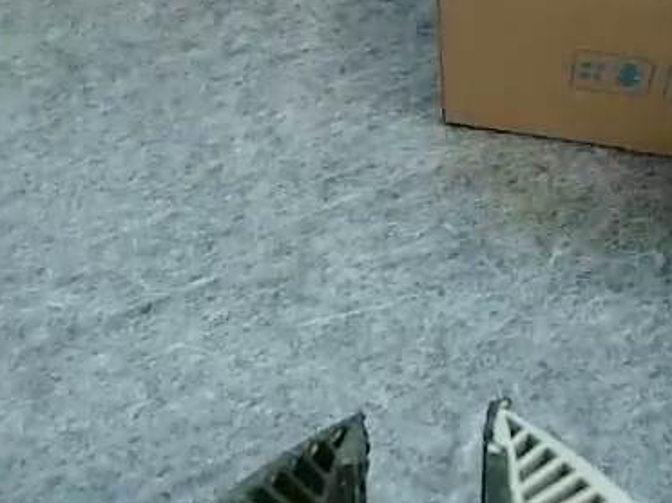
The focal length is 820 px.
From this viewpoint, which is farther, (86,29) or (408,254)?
(86,29)

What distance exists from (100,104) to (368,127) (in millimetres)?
81

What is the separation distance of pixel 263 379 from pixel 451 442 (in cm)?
4.7

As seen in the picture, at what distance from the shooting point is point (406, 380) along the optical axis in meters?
0.184

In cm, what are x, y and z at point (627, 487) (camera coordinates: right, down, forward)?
(6.0, 4.9, 16.1)

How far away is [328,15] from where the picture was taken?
10.09 inches

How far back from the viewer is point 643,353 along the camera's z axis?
0.177 m

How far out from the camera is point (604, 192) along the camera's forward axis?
204 mm

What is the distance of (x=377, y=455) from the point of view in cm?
17.5

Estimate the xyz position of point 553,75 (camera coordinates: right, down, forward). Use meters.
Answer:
(0.053, -0.043, 0.198)

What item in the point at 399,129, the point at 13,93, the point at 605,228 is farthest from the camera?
the point at 13,93

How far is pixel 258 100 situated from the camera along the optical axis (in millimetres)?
241

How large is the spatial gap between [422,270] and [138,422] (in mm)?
75

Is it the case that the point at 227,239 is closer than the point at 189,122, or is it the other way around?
the point at 227,239

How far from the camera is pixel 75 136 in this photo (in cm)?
24.5

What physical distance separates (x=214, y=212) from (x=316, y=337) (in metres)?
0.049

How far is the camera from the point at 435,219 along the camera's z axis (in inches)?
8.17

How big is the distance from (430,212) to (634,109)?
5.6 cm

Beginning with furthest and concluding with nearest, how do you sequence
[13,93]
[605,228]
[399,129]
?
[13,93] > [399,129] > [605,228]

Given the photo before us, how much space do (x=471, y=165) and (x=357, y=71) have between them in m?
0.049

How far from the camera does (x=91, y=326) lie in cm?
20.7

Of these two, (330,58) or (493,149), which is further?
(330,58)

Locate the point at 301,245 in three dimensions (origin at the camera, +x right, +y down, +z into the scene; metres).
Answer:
(-0.009, -0.002, 0.210)
